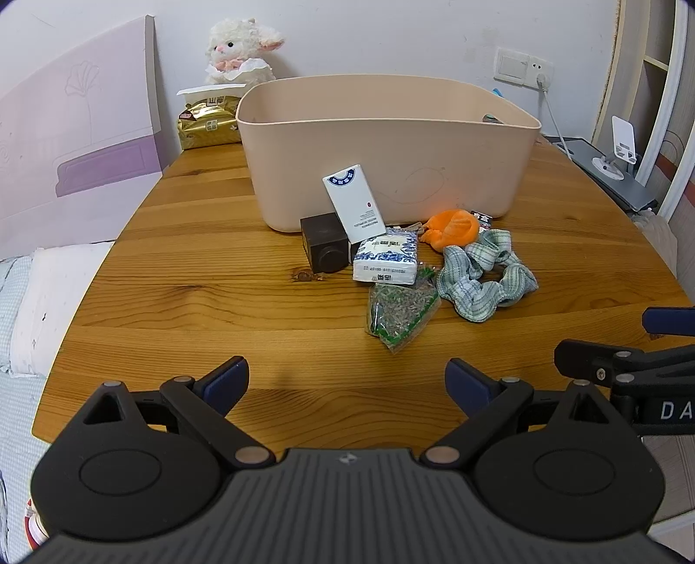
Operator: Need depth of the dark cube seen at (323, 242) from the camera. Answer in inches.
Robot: 10.1 in.
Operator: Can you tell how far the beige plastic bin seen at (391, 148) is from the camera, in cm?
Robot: 23.8 cm.
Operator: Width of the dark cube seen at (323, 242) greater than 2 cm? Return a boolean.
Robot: True
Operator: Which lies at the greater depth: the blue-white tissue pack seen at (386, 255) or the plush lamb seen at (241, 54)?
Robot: The plush lamb.
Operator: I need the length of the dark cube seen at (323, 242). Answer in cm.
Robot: 5.2 cm.
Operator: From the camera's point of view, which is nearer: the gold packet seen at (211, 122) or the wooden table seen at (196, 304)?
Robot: The wooden table.
